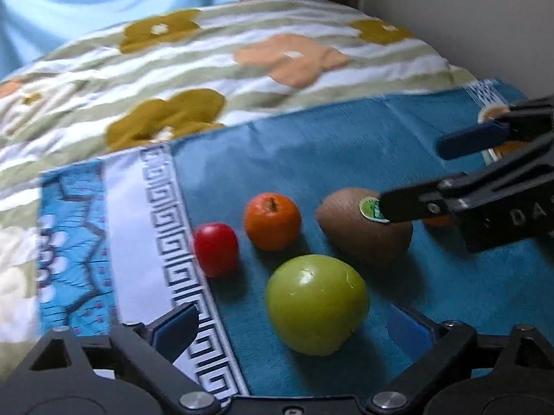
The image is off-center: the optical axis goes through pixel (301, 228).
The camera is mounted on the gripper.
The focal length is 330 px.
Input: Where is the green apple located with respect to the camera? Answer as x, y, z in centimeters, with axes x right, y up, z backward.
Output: [1.1, -3.5, -15.6]
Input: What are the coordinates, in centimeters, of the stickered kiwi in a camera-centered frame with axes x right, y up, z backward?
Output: [4.3, -0.2, -20.0]
